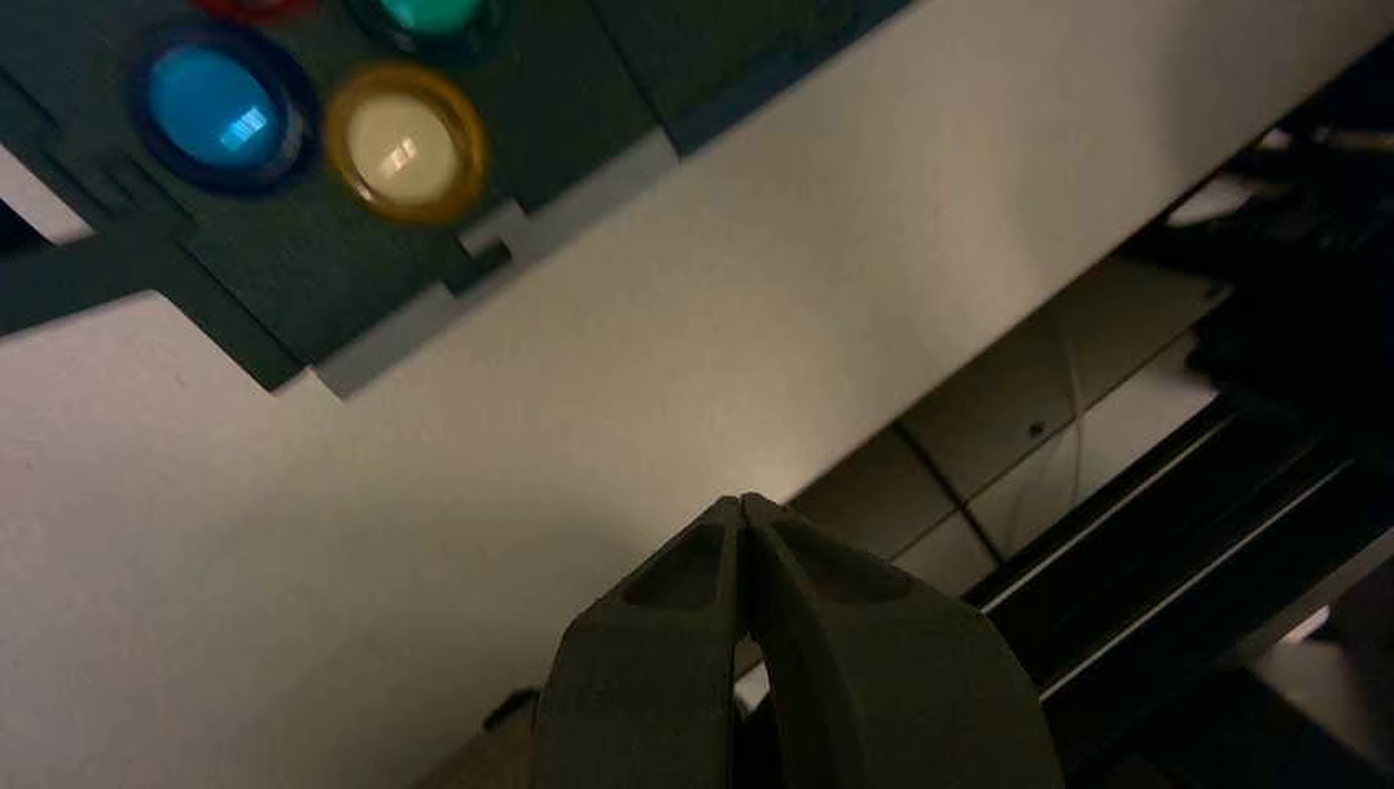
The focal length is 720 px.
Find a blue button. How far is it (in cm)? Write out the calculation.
Pixel: (216, 114)
Edges: (177, 147), (250, 74)
Apparent size = sqrt((250 - 177)^2 + (147 - 74)^2) = 103 px
Physical size: about 2.0 cm
Distance = focal length * physical size / apparent size = 720 * 2.0 / 103 = 14.0 cm
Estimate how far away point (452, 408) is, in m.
0.266
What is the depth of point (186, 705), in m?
0.285
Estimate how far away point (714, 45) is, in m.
0.160
